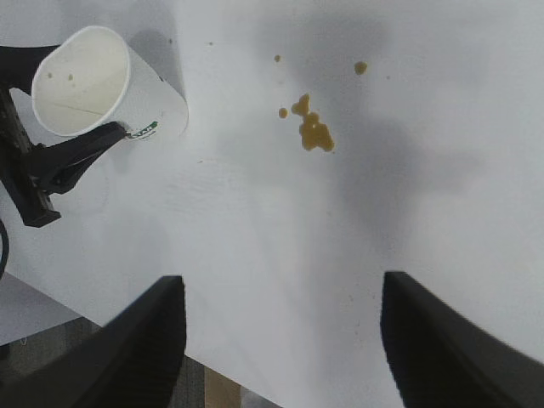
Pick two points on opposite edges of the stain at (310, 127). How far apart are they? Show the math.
Real size ~ 4.3 cm
Endpoints: (299, 99), (319, 147)
Size in the image = sqrt((319 - 299)**2 + (147 - 99)**2) = 52 px
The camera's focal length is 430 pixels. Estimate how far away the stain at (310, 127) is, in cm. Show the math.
Distance = focal length * real size / size in the image = 430 * 4.3 / 52 = 35.6 cm
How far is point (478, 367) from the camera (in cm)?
7.3
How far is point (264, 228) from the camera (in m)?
0.38
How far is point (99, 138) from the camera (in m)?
0.33
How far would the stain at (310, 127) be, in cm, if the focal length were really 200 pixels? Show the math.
Distance = focal length * real size / size in the image = 200 * 4.3 / 52 = 16.5 cm
